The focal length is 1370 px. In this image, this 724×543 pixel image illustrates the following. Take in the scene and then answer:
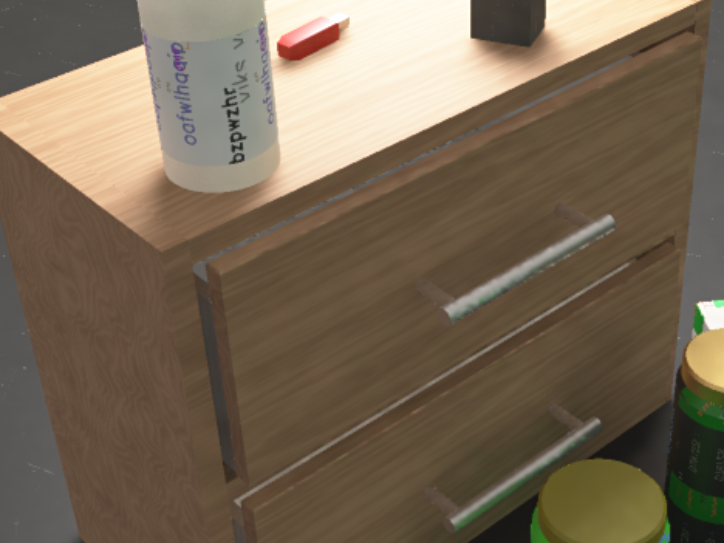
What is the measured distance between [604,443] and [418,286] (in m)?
0.28

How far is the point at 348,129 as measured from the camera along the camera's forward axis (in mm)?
715

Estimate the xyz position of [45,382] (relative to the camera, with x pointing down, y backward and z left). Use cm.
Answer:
(6.8, -85.5, 19.3)

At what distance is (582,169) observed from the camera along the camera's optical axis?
797 mm

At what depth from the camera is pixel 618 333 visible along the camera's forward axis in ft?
2.96

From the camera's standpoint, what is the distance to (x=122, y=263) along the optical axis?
67.4cm

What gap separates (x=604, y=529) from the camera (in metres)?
0.76

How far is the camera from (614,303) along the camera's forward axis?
34.84 inches

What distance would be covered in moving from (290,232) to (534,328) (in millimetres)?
235

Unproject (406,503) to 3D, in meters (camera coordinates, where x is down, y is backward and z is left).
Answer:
(0.140, -0.827, -0.027)

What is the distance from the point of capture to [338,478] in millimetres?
772

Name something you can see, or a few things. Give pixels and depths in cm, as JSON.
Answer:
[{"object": "bottle", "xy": [208, 51], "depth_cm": 62.7}, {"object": "plug", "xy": [311, 36], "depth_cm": 78.0}]

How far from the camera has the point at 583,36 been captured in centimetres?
78.9
